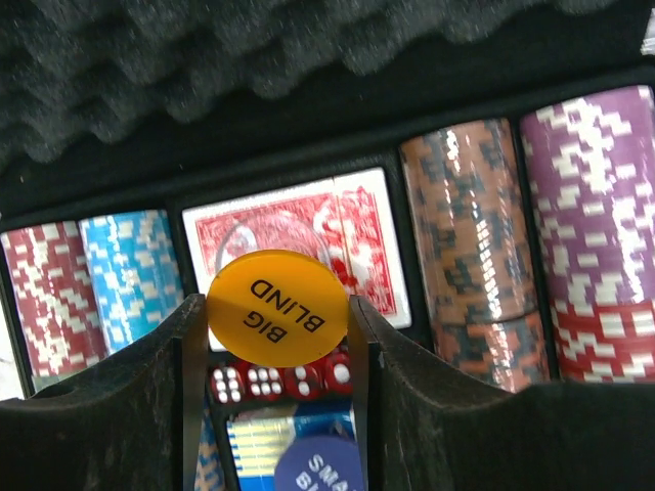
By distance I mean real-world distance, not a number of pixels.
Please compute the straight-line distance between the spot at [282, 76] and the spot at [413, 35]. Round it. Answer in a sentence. The 3D distance between the spot at [282, 76] and the spot at [413, 35] comes to 5 cm.
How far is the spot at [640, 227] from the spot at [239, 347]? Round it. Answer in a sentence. Measured point to point, the spot at [640, 227] and the spot at [239, 347] are 14 cm apart.
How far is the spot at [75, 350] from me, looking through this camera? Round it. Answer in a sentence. Seen from the camera, the spot at [75, 350] lies at a depth of 19 cm.
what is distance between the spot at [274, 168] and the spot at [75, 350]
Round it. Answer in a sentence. From the spot at [274, 168] to the spot at [75, 350] it is 12 cm.
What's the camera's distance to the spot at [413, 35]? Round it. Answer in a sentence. The scene depth at the spot at [413, 35] is 15 cm.
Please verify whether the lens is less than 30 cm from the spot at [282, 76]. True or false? True.
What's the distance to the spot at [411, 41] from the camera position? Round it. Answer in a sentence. From the lens, the spot at [411, 41] is about 15 cm away.
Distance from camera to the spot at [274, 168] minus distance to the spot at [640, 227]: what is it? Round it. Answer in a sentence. Compared with the spot at [640, 227], the spot at [274, 168] is farther from the lens by 3 cm.
